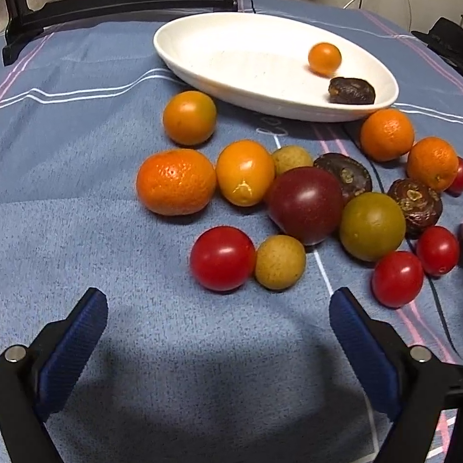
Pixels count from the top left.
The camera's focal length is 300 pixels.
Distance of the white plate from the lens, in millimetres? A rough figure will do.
296
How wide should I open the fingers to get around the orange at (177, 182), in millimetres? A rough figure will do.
42
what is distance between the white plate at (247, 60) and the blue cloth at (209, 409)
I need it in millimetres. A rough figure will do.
313
